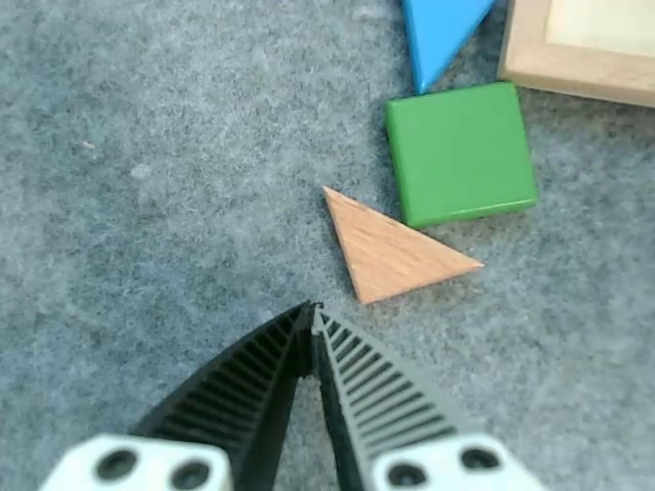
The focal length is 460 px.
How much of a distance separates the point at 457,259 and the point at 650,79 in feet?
0.233

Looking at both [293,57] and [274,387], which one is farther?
[293,57]

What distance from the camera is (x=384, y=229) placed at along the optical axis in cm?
12.6

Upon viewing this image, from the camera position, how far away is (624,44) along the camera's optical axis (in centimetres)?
13.1

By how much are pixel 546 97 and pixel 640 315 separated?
6.7 centimetres

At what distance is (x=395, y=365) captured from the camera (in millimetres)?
96

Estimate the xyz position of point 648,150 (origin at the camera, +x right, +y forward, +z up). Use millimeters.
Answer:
(92, 132, 27)

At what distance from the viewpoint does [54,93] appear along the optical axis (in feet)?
0.471

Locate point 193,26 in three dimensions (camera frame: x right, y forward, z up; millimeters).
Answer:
(-41, 142, 67)

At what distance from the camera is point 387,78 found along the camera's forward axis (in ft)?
0.451

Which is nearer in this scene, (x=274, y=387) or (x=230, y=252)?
(x=274, y=387)

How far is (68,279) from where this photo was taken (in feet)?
0.458

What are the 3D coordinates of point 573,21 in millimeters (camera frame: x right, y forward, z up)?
(70, 132, 64)

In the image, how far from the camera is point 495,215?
13.4 cm

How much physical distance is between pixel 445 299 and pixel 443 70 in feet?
0.213

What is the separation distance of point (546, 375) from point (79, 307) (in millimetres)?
137

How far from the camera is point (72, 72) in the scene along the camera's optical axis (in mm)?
144

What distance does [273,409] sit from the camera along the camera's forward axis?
0.310ft

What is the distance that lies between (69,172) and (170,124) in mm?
34

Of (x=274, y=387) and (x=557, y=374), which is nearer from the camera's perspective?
(x=274, y=387)

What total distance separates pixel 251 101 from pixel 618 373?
5.14 inches
